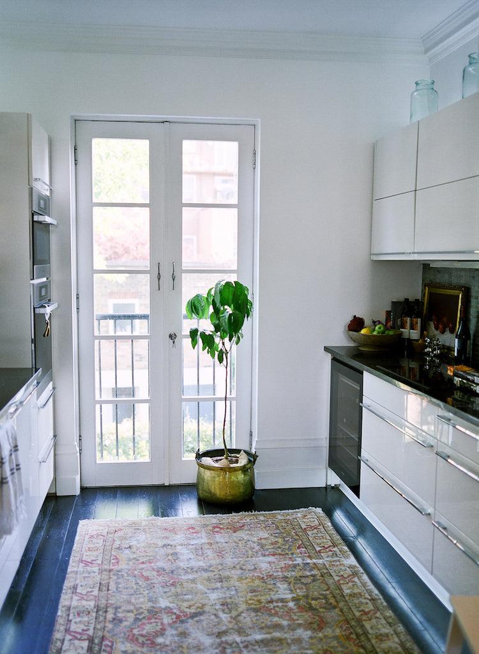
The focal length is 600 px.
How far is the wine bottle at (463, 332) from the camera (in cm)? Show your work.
Endpoints: (463, 307), (461, 364)
Physical size: about 30.5 cm
Size in the image = sqrt((463 - 461)^2 + (364 - 307)^2) = 57 px
Distance = focal length * physical size / size in the image = 600 * 30.5 / 57 = 321.1 cm
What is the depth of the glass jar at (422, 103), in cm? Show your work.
Endpoints: (422, 79), (422, 119)
Physical size: about 22.1 cm
Size in the image = 119 - 79 = 40 px
Distance = focal length * physical size / size in the image = 600 * 22.1 / 40 = 331.5 cm
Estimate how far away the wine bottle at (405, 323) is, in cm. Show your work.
Endpoints: (408, 299), (405, 354)
Physical size: about 34.4 cm
Size in the image = sqrt((408 - 405)^2 + (354 - 299)^2) = 55 px
Distance = focal length * physical size / size in the image = 600 * 34.4 / 55 = 375.3 cm
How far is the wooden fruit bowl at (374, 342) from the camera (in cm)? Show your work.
Endpoints: (348, 336), (401, 335)
Physical size: about 31.2 cm
Size in the image = sqrt((401 - 348)^2 + (336 - 335)^2) = 53 px
Distance = focal length * physical size / size in the image = 600 * 31.2 / 53 = 353.2 cm
